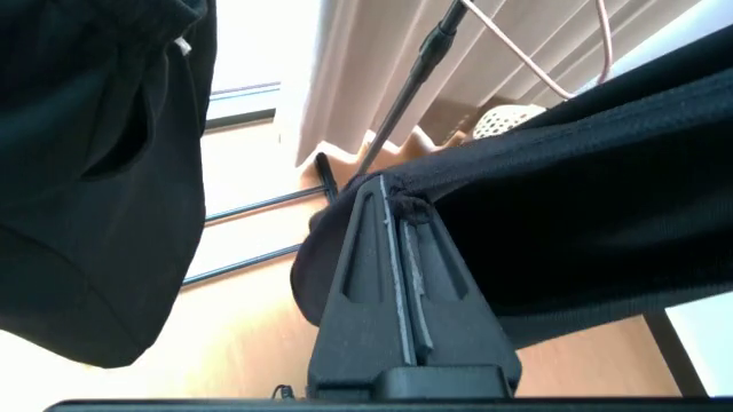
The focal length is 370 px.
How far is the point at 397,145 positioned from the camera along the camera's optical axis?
124.7cm

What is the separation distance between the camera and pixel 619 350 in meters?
1.32

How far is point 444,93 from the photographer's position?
113.2 cm

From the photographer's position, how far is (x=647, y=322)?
1386mm

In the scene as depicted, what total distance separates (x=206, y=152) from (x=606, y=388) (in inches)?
60.59

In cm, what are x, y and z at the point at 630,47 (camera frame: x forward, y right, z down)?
(118.3, 85.5, -50.0)

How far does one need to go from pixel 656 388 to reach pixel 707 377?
0.15m

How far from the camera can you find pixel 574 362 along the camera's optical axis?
4.133 ft

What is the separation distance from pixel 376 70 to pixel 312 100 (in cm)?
16.0

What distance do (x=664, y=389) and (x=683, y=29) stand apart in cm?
118.7

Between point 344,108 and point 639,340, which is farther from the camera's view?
point 639,340

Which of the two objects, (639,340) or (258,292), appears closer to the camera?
(258,292)

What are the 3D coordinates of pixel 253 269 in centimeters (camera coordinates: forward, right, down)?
(110.8, -31.8, 19.1)

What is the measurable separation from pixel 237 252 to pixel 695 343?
5.058 feet

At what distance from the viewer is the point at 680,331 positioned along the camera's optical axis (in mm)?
1291

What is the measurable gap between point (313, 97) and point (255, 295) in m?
0.61

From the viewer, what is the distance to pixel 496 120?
3.691 feet

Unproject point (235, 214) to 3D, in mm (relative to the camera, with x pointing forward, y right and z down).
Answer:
(1144, -384, 30)

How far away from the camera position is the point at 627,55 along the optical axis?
1.22 metres

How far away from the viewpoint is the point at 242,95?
4.045ft
